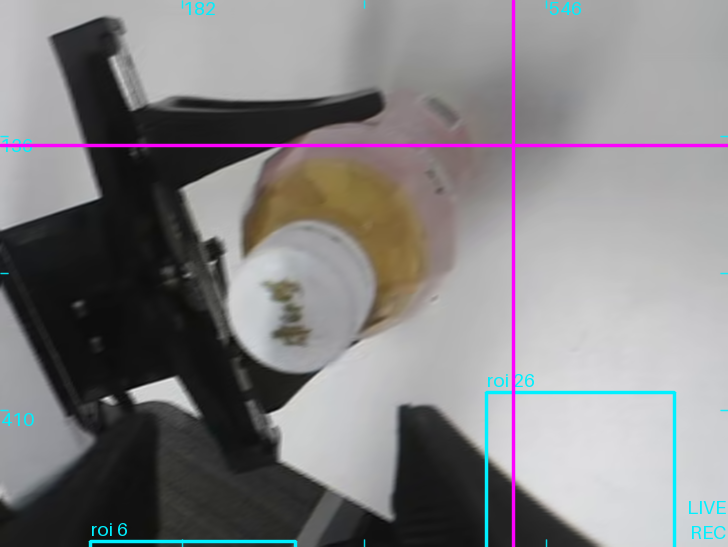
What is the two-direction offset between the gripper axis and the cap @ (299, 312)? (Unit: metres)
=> Needs 0.006 meters to the right and 0.004 meters up to point at the cap @ (299, 312).
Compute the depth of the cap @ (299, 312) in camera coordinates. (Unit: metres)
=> 0.167 meters.
